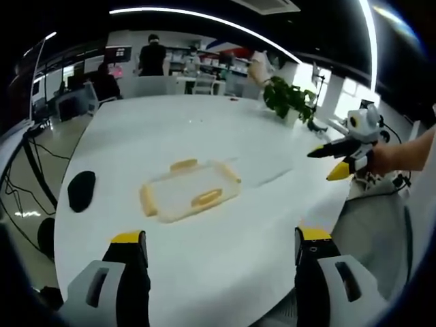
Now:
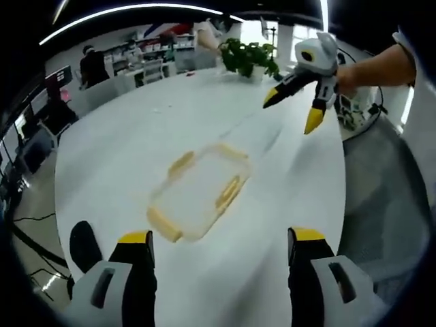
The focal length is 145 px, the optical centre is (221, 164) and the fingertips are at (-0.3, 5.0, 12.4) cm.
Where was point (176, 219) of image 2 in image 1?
[158, 202]
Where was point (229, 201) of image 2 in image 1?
[206, 207]
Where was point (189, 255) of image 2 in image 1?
[153, 230]
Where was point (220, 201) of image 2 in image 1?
[196, 202]
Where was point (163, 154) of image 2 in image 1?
[175, 155]
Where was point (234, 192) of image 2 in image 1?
[214, 202]
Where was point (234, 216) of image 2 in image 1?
[206, 219]
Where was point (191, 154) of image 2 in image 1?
[194, 161]
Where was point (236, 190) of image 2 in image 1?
[216, 201]
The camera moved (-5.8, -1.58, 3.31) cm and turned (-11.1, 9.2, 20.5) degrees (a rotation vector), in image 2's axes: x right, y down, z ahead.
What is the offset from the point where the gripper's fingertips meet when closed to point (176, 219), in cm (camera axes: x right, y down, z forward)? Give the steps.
In image 1: (158, 202)
Lens distortion: small
Without the rotation = (158, 202) rotated by (11.1, -9.2, -20.5) degrees = (146, 200)
Disparity in x = 146 - 176 = -30 px
Pixels from centre = 146 - 221 = -75 px
Depth = (focal length * move right - pixels from centre * move ahead) / disparity = (145 * (-5.8) - (-75) * 3.31) / (-30) = (-841 - (-248.25)) / (-30) = -592.75 / (-30) = 19.8 cm
Right of the camera ≈ -6.8 cm
Down from the camera ≈ 8.2 cm
From the fingertips = (right, down, depth) - fingertips = (-6.8, 8.2, 19.8) - (-0.3, 5.0, 12.4) = (-6.5, 3.2, 7.4) cm
Between the fingers? no
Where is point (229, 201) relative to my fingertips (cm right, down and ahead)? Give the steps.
In image 1: (206, 207)
Lens distortion: small
Without the rotation = (206, 207) rotated by (11.1, -9.2, -20.5) degrees = (194, 185)
Disparity in x = 194 - 229 = -35 px
Pixels from centre = 194 - 221 = -27 px
Depth = (focal length * move right - pixels from centre * move ahead) / disparity = (145 * (-5.8) - (-27) * 3.31) / (-35) = (-841 - (-89.37)) / (-35) = -751.63 / (-35) = 21.5 cm
Right of the camera ≈ 1.1 cm
Down from the camera ≈ 5.7 cm
From the fingertips = (right, down, depth) - fingertips = (1.1, 5.7, 21.5) - (-0.3, 5.0, 12.4) = (1.4, 0.7, 9.1) cm
Between the fingers? no
